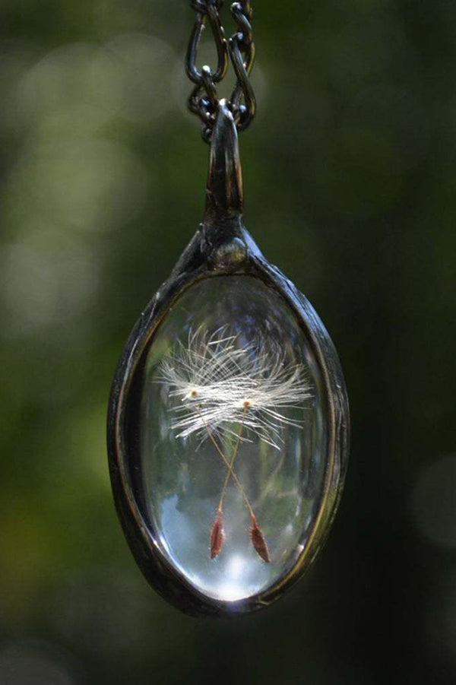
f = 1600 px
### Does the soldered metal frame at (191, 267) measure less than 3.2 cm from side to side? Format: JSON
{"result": true}

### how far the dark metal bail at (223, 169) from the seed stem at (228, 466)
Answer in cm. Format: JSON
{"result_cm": 2.4}

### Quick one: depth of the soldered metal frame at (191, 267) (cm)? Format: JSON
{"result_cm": 13.2}

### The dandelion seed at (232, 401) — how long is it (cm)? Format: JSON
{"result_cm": 2.0}

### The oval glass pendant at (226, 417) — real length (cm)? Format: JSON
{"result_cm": 4.2}

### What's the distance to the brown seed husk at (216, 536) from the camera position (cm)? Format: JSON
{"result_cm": 13.0}

